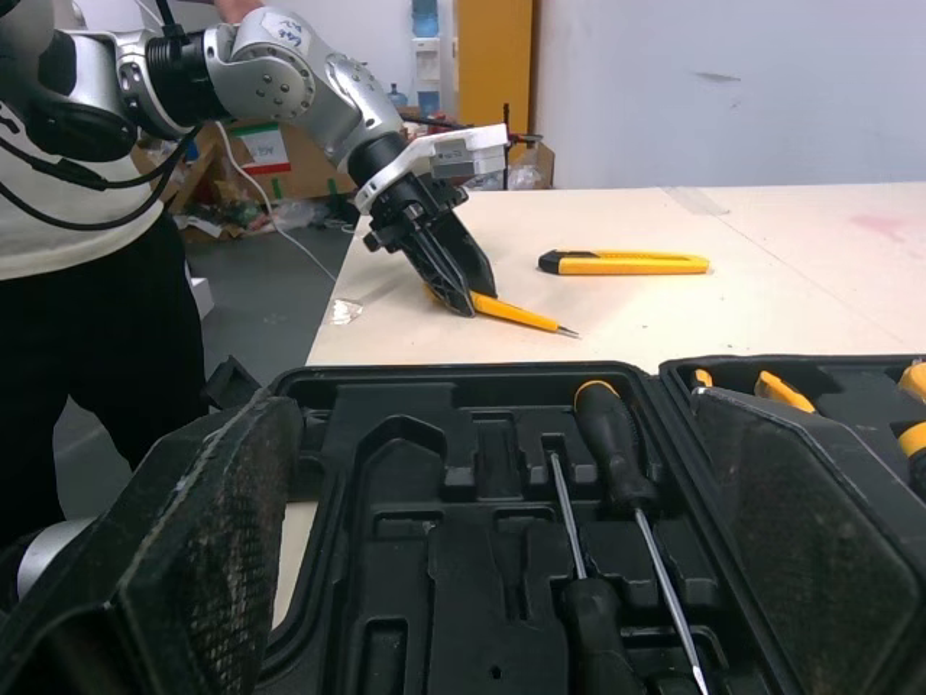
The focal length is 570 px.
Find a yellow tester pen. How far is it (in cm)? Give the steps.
Position in the image: (554, 261)
Edges: (538, 262), (708, 262)
Apparent size = 708 − 538 = 170 px
Real size ≈ 14.6 cm
Distance from the camera = focal length × real size ÷ apparent size = 570 × 14.6 ÷ 170 = 49.0 cm
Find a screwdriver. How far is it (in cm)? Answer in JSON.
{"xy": [602, 416], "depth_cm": 26.4}
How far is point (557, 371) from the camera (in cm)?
30.1
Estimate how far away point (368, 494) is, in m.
0.243
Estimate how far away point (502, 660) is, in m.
0.172
